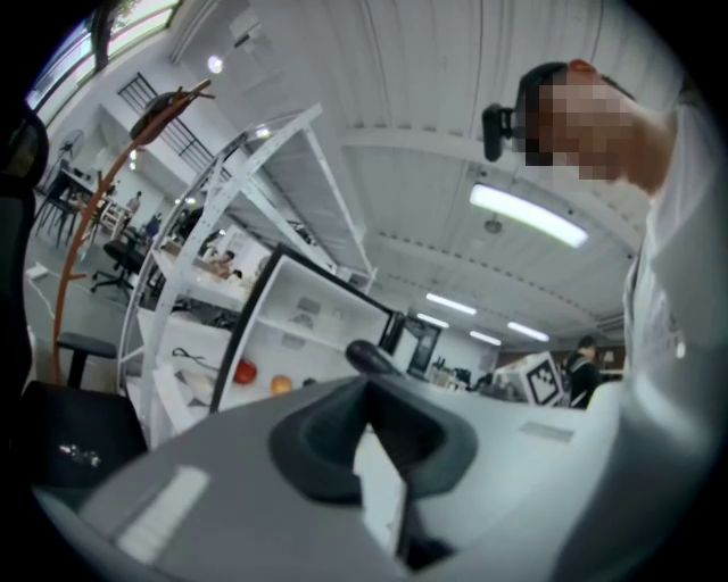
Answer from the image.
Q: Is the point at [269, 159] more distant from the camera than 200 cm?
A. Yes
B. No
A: B
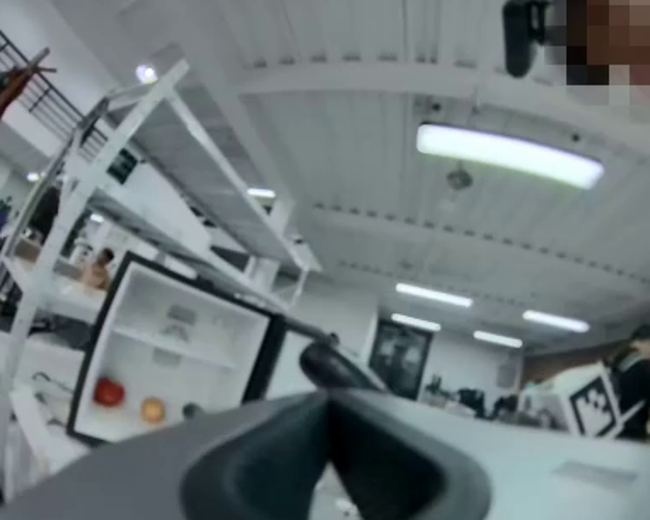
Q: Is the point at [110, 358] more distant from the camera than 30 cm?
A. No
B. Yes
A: B
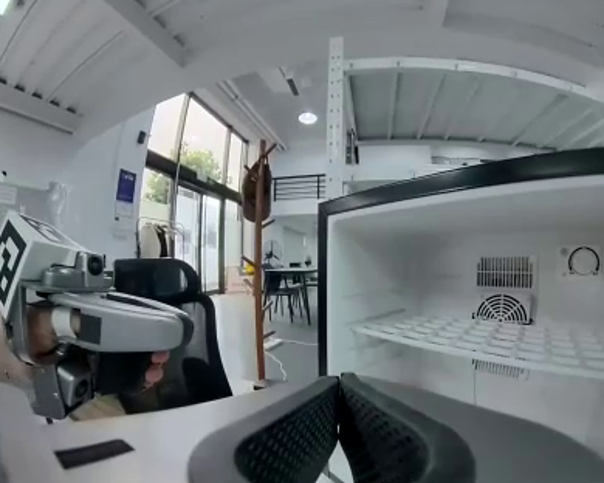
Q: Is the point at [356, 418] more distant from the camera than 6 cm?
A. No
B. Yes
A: B
